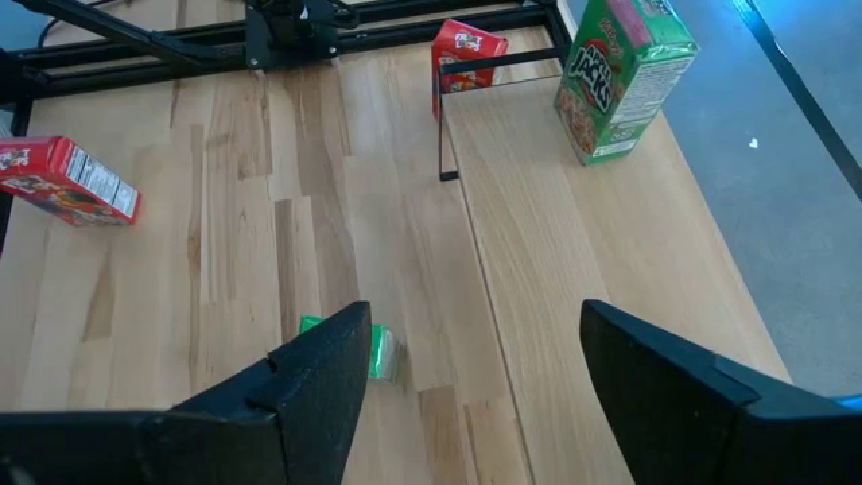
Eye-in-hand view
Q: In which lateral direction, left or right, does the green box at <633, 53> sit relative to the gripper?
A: right
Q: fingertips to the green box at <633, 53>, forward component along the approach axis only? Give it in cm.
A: 20
